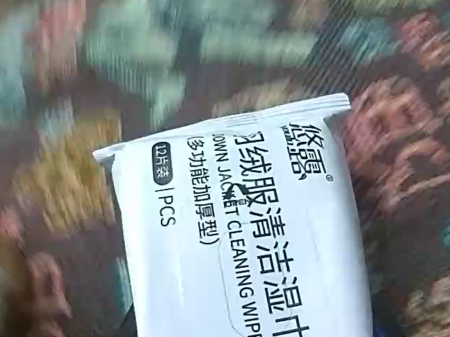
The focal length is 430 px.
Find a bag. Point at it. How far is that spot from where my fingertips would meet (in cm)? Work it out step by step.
Where the fingertips would meet: pixel (261, 320), depth ≈ 12.9 cm
Bag: pixel (238, 212), depth ≈ 10.5 cm
Ahead = object depth - fingertip depth = 10.5 - 12.9 = -2.4 cm
Right of the fingertips ≈ -0.6 cm
Down from the fingertips ≈ -3.4 cm
Total distance = sqrt(ahead^2 + right^2 + down^2) = sqrt((-2.4)^2 + (-0.6)^2 + (-3.4)^2) = 4.2 cm
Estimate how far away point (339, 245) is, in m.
0.10
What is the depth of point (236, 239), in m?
0.10
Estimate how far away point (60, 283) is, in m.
0.16
